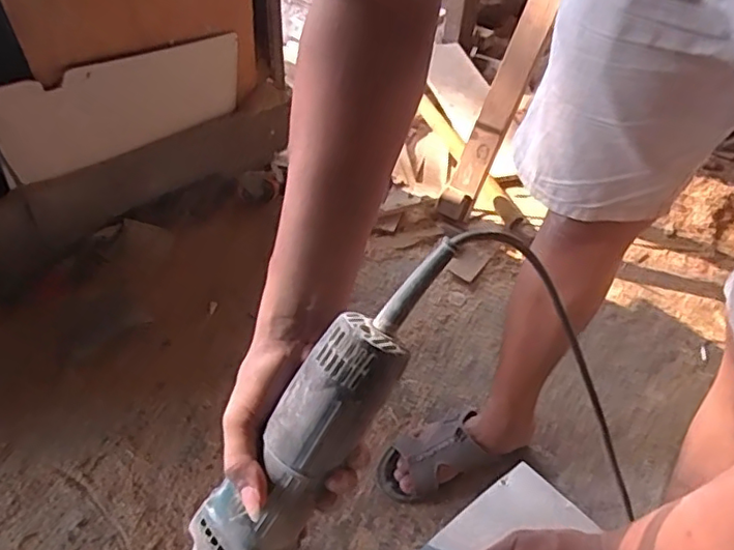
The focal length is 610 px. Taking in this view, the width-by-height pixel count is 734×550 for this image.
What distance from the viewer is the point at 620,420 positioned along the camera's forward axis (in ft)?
3.726

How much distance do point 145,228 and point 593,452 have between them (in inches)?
39.74

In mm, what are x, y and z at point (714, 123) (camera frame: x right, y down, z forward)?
(314, -137, 582)

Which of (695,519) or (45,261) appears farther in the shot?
(45,261)

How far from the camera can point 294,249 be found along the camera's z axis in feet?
1.402

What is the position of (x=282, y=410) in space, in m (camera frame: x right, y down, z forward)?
(-0.056, 0.088, 0.393)

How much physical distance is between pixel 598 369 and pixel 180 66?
0.987 meters

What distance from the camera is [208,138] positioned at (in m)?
1.266

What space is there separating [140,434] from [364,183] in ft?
2.599

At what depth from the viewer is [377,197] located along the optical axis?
451 mm

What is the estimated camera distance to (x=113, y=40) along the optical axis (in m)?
1.018

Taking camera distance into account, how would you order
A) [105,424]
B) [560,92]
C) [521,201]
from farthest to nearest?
[521,201]
[105,424]
[560,92]

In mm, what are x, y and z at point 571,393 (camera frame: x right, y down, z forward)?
(371, 217, 1142)

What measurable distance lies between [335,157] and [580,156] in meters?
0.329

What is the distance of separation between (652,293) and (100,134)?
3.830ft

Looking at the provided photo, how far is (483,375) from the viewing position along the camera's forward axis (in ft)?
3.836

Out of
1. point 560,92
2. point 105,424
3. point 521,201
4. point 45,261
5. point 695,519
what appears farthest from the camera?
point 521,201

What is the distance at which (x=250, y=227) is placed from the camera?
1.402m

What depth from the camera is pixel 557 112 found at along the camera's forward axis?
0.645 metres

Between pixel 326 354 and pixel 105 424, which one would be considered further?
pixel 105 424

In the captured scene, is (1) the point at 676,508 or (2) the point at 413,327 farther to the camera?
(2) the point at 413,327

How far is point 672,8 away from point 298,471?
1.543 ft

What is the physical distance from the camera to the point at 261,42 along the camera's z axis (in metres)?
1.234
